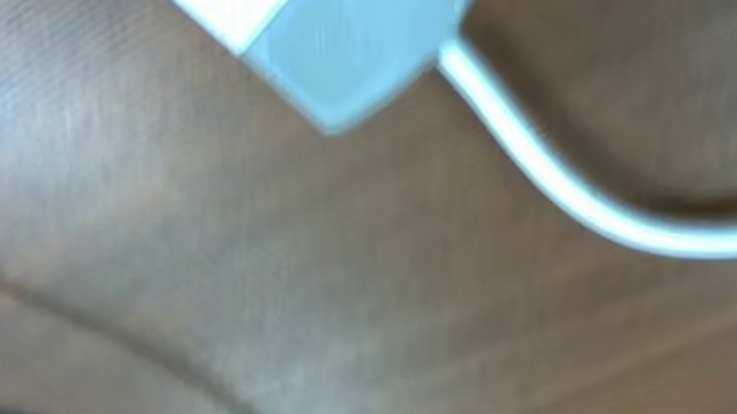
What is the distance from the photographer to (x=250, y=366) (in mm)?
224

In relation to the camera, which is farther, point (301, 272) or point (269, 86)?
point (301, 272)

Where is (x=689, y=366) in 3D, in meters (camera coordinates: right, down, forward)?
(0.106, 0.053, 0.209)

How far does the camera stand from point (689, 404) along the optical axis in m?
0.217

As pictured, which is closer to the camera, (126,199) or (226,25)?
(226,25)

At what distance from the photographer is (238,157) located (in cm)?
19.0

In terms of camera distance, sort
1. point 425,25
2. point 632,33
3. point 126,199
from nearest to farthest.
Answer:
point 425,25, point 632,33, point 126,199

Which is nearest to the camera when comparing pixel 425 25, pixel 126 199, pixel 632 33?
pixel 425 25

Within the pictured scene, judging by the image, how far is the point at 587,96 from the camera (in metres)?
0.173

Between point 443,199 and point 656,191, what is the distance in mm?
61

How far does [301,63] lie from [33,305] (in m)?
0.133

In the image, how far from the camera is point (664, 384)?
21.4 cm

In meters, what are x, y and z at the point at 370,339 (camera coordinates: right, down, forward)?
(0.001, 0.044, 0.215)

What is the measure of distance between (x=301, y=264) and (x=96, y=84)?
7.6 cm

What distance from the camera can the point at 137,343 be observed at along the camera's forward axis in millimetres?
224

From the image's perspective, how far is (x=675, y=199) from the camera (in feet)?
0.602

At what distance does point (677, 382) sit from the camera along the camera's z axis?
0.213m

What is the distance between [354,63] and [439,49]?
0.019 metres

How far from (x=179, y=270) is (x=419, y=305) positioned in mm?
76

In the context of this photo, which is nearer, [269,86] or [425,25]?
[425,25]

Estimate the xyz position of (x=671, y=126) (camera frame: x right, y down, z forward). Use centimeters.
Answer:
(8.3, -2.2, 17.4)

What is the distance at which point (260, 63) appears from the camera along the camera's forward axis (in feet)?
0.503

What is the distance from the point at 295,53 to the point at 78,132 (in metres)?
0.079
